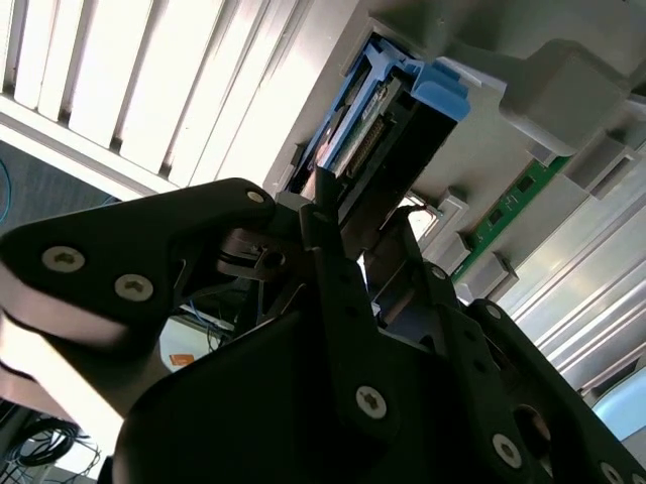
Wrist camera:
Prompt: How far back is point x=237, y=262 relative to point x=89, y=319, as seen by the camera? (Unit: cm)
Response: 4.6

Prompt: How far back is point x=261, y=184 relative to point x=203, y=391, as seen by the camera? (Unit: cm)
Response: 24.4

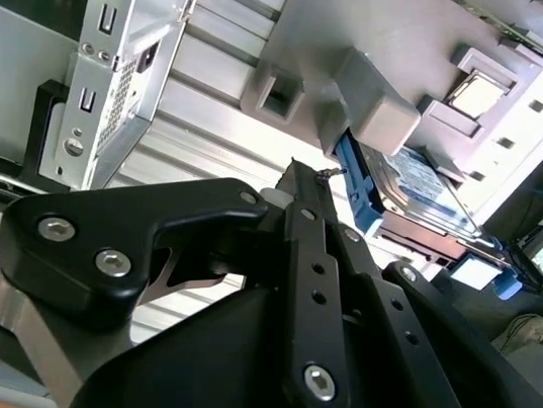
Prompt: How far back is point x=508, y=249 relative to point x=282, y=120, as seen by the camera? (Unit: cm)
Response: 98.7

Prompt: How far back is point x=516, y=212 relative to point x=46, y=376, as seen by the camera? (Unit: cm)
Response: 127.3

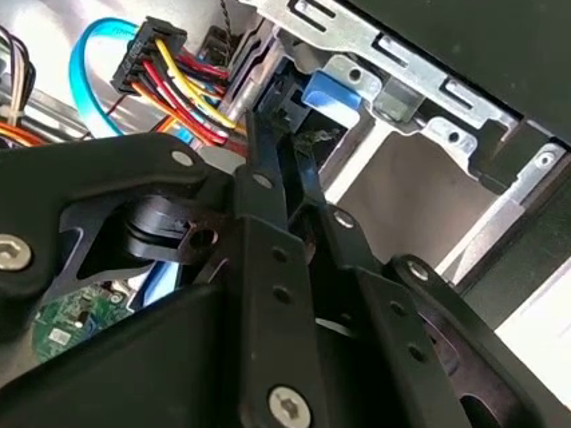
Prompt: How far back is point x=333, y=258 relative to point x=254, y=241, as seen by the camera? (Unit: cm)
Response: 2.2

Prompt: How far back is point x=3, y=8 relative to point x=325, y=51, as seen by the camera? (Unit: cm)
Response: 12.5

